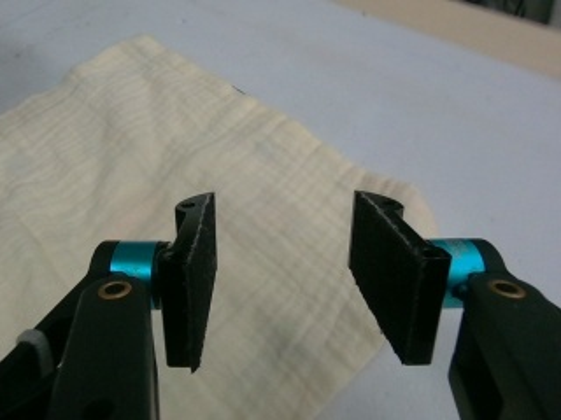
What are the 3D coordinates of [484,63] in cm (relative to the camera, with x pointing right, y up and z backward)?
(13.6, 9.8, -26.7)

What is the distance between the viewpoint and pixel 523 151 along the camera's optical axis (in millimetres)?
223

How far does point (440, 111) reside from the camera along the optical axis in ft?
0.799

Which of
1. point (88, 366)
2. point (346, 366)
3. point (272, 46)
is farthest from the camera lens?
point (272, 46)

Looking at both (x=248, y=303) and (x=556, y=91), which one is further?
(x=556, y=91)

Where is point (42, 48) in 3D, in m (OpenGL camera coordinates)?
(-0.202, 0.138, -0.305)

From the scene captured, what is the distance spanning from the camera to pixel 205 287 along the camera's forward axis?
85 mm

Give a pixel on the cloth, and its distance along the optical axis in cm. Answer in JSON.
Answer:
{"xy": [92, 175], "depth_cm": 22.3}

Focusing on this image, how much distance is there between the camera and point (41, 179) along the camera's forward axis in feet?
0.731

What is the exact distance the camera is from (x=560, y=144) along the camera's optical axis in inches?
8.88

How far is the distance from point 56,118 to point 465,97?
0.272 metres

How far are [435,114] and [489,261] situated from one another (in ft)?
0.603

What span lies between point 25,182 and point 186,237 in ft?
0.657

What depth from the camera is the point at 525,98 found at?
0.247 meters

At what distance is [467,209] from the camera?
0.203 metres

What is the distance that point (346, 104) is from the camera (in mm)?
250

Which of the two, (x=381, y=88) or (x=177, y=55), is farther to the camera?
(x=177, y=55)

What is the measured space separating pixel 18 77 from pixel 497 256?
1.122 feet
